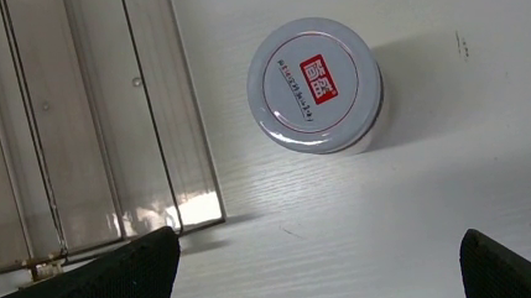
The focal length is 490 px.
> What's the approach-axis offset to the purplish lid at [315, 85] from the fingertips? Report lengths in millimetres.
about 90 millimetres
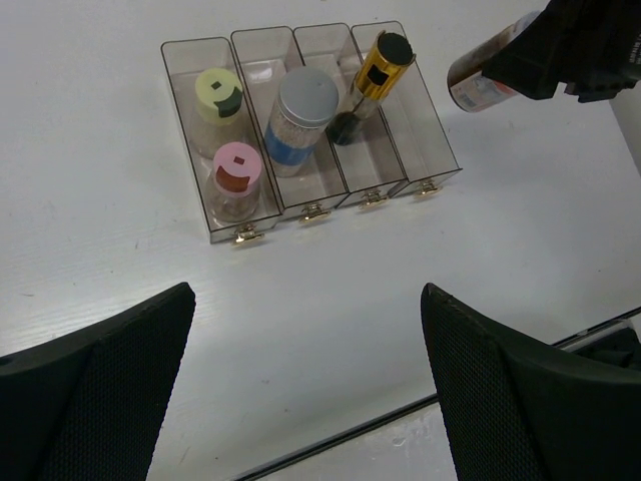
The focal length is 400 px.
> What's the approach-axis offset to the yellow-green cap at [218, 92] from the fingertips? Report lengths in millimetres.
about 279 millimetres
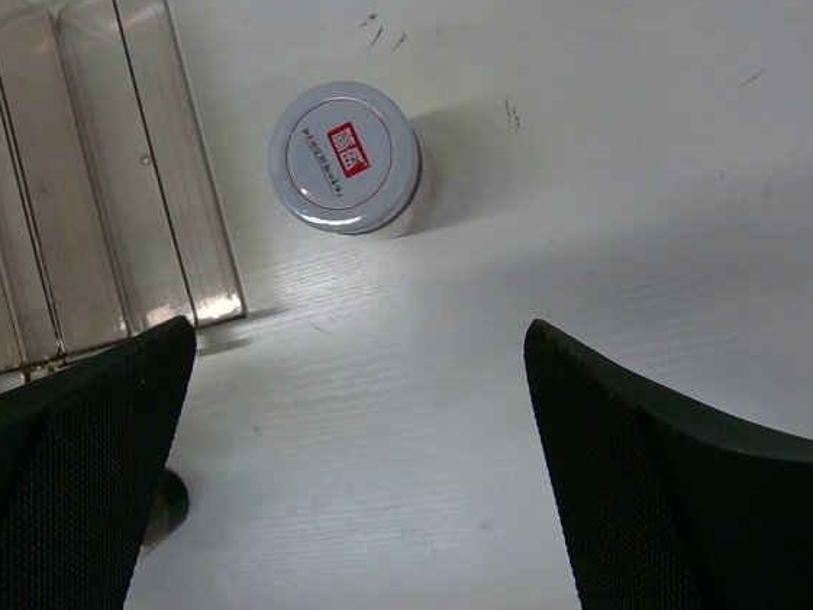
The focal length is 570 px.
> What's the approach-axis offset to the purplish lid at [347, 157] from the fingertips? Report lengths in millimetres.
about 96 millimetres
